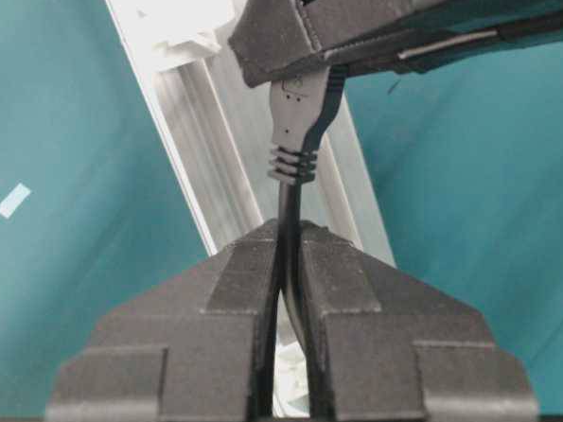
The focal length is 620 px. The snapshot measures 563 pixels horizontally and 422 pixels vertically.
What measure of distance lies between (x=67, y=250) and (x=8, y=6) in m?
0.082

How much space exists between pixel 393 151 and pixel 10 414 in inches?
6.81

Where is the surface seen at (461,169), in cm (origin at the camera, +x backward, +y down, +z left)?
(-25.4, -1.7, -7.4)

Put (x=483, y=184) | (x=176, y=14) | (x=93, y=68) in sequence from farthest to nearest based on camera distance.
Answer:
(x=483, y=184)
(x=93, y=68)
(x=176, y=14)

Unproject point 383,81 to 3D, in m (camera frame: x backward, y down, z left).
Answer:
(-0.236, -0.049, -0.039)

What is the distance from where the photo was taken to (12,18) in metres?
0.198

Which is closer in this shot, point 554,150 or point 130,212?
point 130,212

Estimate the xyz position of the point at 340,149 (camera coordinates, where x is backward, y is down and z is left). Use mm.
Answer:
(-212, -21, -20)

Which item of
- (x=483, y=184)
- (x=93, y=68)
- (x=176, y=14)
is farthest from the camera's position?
(x=483, y=184)

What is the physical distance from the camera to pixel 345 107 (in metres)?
0.209

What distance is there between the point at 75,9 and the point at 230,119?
63 mm

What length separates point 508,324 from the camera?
10.99 inches

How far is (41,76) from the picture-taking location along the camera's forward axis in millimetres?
203

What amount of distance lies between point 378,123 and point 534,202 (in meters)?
0.083

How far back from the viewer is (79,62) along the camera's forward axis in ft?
0.675

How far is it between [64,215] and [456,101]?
0.506 feet

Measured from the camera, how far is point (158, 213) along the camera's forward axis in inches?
8.81

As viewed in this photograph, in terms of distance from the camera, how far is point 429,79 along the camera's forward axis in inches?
9.48

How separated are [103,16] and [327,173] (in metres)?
0.090

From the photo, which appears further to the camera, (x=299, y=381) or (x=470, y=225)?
(x=470, y=225)

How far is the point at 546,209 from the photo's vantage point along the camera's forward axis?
27.0 cm

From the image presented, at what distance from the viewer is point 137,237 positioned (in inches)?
8.80
